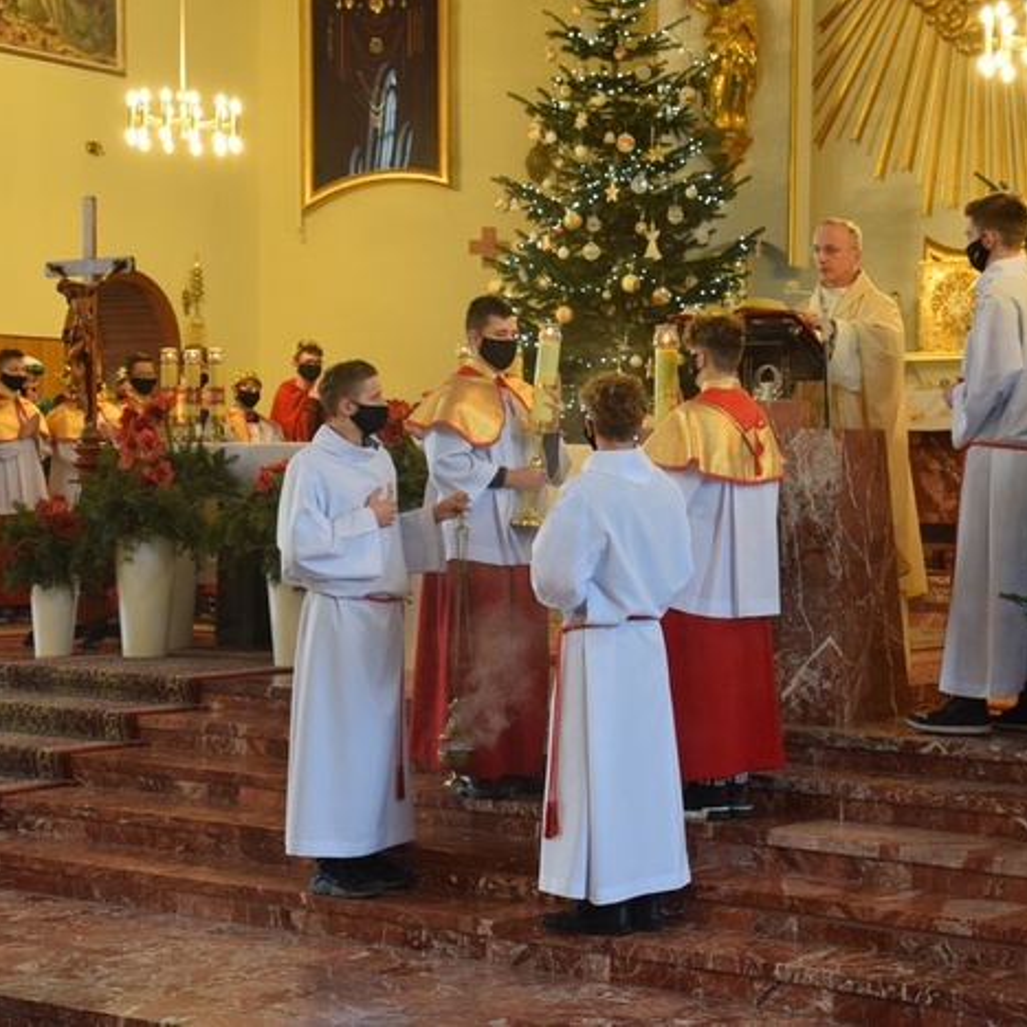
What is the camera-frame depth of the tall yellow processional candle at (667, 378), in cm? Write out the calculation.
Edge pixels: (661, 324), (661, 420)
Real size across the view ≈ 34.9 cm
Size in pixels = 420 - 324 = 96 px
Focal length ≈ 1960 px
Distance = focal length * real size / size in pixels = 1960 * 34.9 / 96 = 712.5 cm
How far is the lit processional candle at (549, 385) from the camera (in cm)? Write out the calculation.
Edge pixels: (547, 323), (547, 433)
Real size across the view ≈ 35.7 cm
Size in pixels = 433 - 323 = 110 px
Distance = focal length * real size / size in pixels = 1960 * 35.7 / 110 = 636.1 cm
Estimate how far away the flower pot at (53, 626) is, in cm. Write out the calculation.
Edge pixels: (53, 586), (54, 658)
Real size across the view ≈ 36.8 cm
Size in pixels = sqrt((54 - 53)^2 + (658 - 586)^2) = 72 px
Distance = focal length * real size / size in pixels = 1960 * 36.8 / 72 = 1001.8 cm
